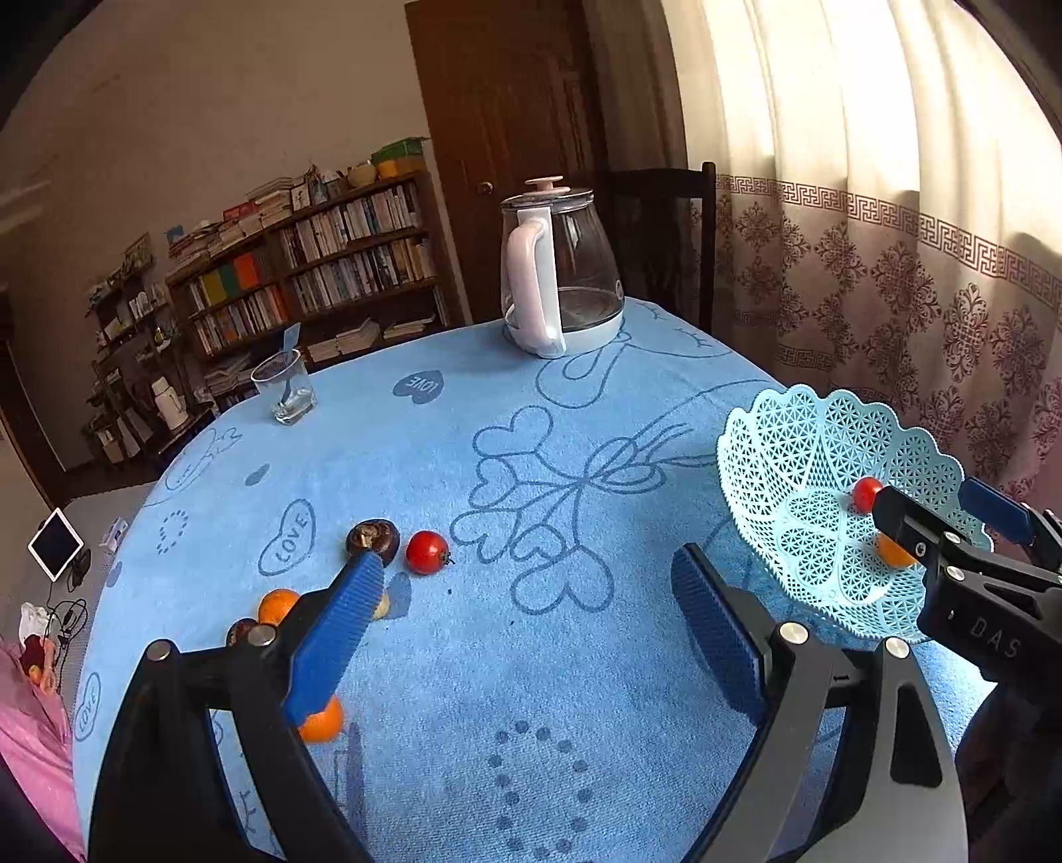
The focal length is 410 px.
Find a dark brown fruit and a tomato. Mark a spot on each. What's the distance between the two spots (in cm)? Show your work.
Dark brown fruit: pixel (374, 538), depth ≈ 26.5 cm
Tomato: pixel (427, 551), depth ≈ 25.1 cm
Difference in the image plane ≈ 4.2 cm
Depth difference = 26.5 − 25.1 = 1.4 cm
Distance = √(difference in the image plane² + depth difference²) = √(4.2² + 1.4²) = 4.4 cm
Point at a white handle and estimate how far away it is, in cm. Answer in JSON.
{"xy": [529, 282], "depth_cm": 37.2}
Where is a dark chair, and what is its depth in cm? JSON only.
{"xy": [664, 220], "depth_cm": 110.6}
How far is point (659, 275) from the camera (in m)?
1.22
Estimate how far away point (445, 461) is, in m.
0.35
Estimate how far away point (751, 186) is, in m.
0.82
